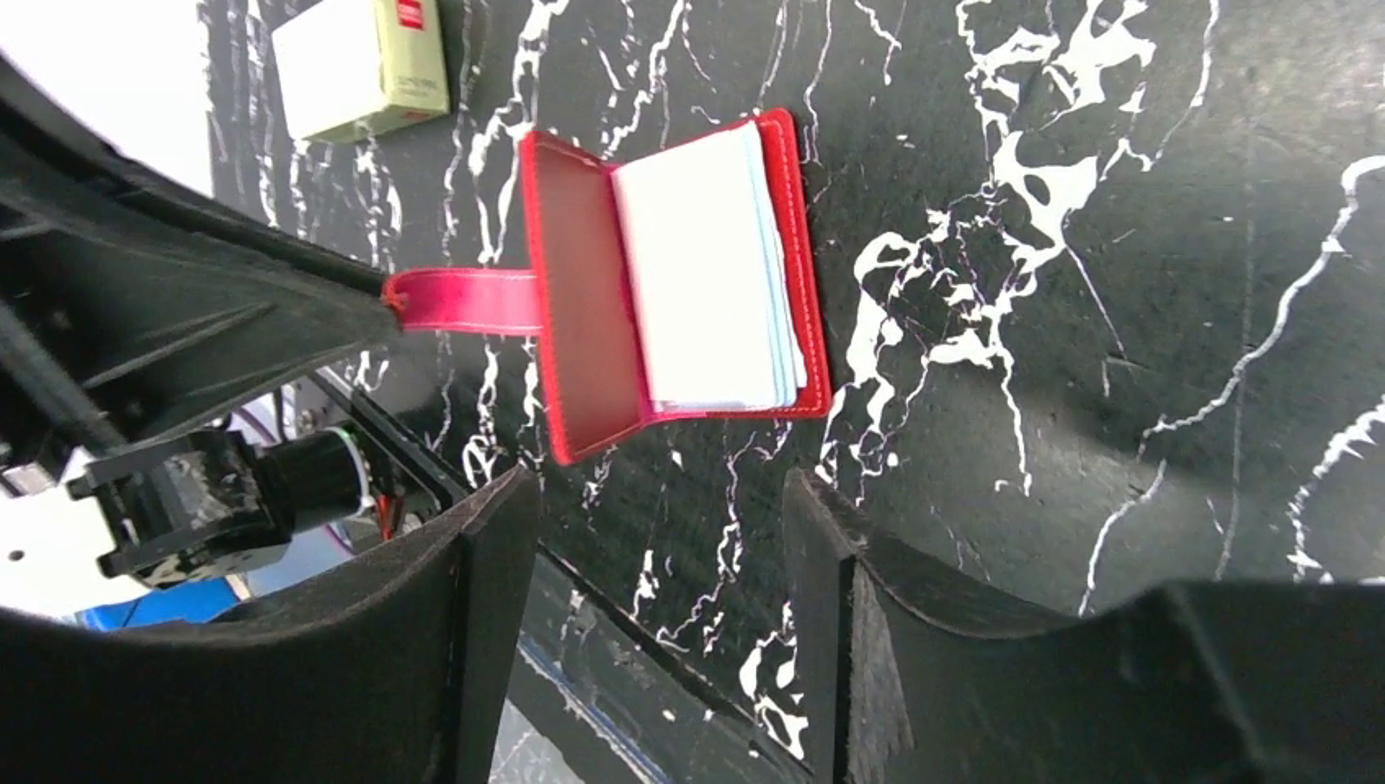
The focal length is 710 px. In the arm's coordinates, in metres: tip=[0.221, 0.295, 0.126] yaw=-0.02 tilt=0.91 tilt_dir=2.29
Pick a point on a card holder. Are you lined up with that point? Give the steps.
Card holder: pixel (561, 302)
Going straight down, the gripper lands at: (893, 386)
Offset right in the image ≈ -0.082 m
Offset up in the image ≈ 0.028 m
Image right, in the arm's axes = (cos(yaw), sin(yaw)) = (cos(-0.02), sin(-0.02)) = (1.000, -0.020)
Image up, in the arm's axes = (-sin(yaw), cos(yaw)) = (0.020, 1.000)
Move = offset right × image right + offset up × image up = -0.082 × (1.000, -0.020) + 0.028 × (0.020, 1.000) = (-0.081, 0.030) m
New position = tip + move = (0.221, 0.295) + (-0.081, 0.030) = (0.140, 0.325) m
Distance to move = √((-0.081)² + 0.030²) = 0.086 m
Lined up (within 0.02 m)? 0.086 ≥ 0.02, so no
